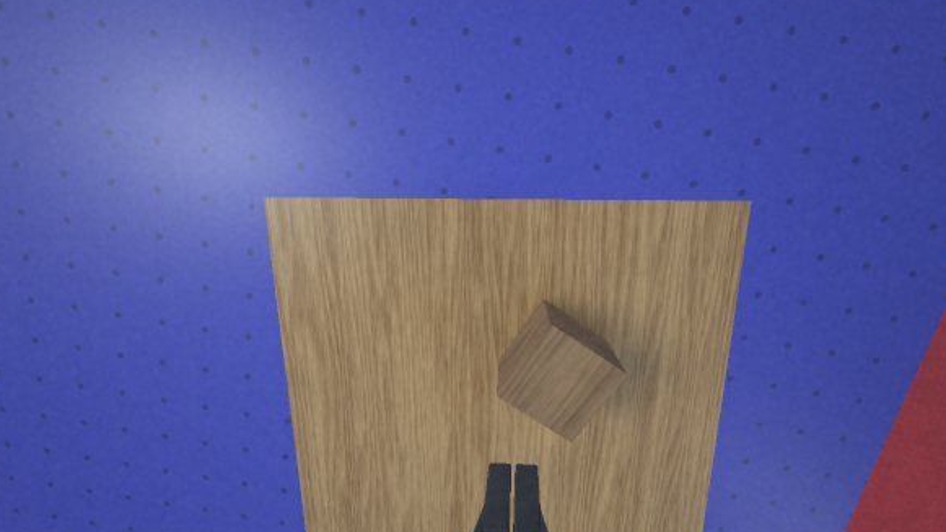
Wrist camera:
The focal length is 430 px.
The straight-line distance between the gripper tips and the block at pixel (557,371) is 143 mm.
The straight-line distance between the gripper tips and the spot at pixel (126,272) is 339 mm.
